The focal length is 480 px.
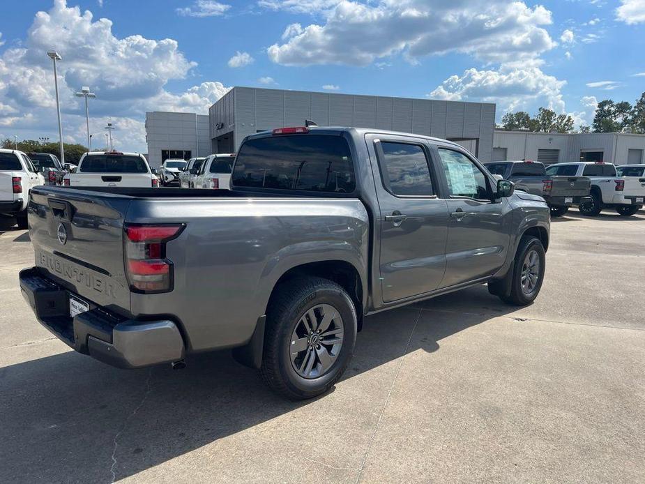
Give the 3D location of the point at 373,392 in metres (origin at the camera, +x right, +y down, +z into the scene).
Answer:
(0.38, 1.13, 3.62)

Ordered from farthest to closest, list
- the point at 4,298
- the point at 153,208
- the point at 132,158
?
the point at 132,158 > the point at 4,298 > the point at 153,208

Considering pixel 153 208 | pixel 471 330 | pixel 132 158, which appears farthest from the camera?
pixel 132 158

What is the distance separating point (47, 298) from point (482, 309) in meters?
4.59

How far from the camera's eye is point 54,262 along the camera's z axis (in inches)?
136

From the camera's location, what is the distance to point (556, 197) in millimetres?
15523

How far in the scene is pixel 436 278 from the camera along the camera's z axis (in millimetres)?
4496

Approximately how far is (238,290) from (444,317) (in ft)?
10.6

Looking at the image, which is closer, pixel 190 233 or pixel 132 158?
pixel 190 233

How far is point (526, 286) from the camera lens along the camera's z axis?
5930mm

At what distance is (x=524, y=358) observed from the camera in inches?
169

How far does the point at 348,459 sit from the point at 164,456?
1072mm

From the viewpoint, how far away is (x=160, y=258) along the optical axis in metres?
2.60

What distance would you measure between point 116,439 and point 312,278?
1606 mm

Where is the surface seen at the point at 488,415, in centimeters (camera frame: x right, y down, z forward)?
(114, 119, 330)

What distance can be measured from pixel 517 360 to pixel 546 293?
2695 mm

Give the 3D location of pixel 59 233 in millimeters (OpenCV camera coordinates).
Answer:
(-1788, -55, 3260)

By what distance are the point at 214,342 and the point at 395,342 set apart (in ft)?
7.33

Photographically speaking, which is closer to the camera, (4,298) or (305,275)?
(305,275)

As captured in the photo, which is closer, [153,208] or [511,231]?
[153,208]

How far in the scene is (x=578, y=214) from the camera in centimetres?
1847

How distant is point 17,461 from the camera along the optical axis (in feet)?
8.92

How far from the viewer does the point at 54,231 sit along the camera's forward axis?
3.36 meters
